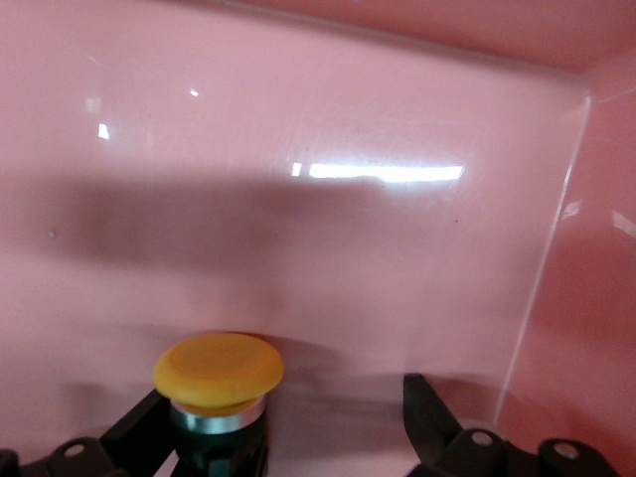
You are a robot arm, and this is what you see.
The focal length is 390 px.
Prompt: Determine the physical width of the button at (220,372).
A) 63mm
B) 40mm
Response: B) 40mm

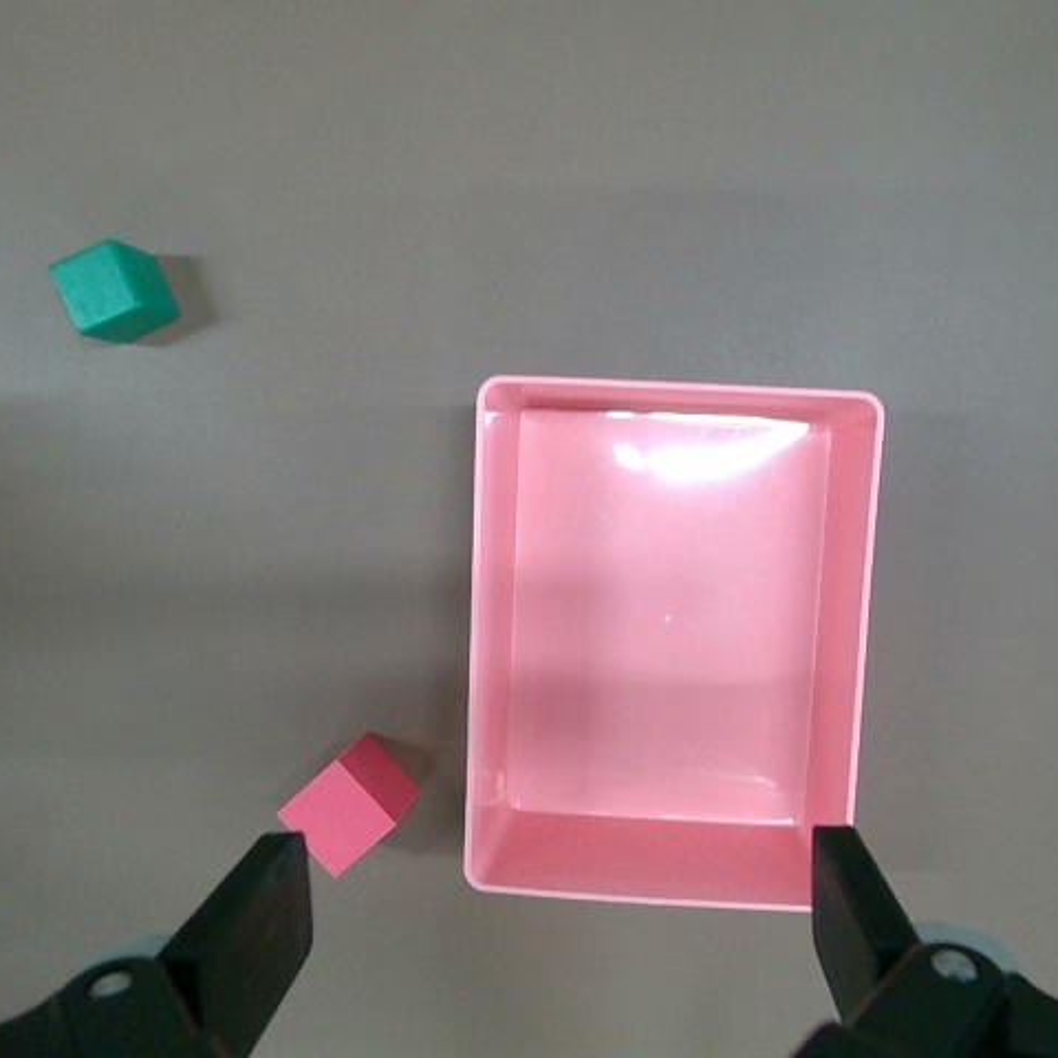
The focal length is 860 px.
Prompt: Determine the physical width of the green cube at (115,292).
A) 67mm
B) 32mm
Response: A) 67mm

